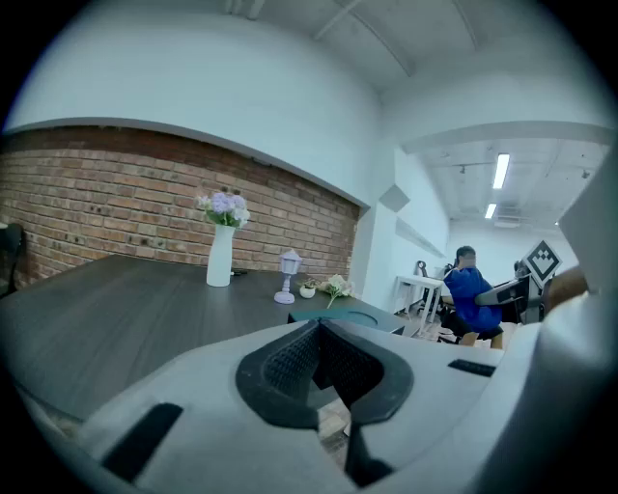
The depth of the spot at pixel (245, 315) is 35.9 centimetres.
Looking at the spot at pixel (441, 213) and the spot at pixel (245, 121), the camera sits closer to the spot at pixel (245, 121).
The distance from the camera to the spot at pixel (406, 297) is 215.3 centimetres.
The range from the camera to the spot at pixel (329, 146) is 93.1 centimetres.
